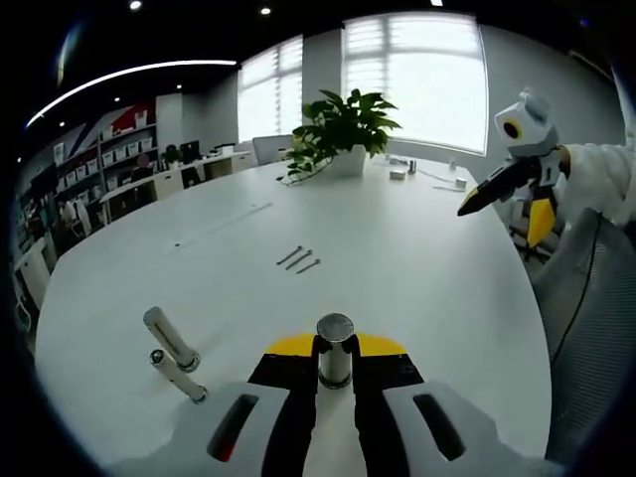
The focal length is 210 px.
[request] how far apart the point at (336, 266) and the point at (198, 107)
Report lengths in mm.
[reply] approx 5755 millimetres
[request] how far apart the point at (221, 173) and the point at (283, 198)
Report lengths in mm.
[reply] approx 2952 millimetres
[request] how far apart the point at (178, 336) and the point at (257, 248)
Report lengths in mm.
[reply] approx 201 millimetres
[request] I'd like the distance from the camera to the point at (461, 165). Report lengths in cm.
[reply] Close to 184.1 centimetres.
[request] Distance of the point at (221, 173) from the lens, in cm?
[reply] It's about 283.9 centimetres away.
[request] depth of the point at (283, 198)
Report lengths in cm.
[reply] Looks like 55.0 centimetres.
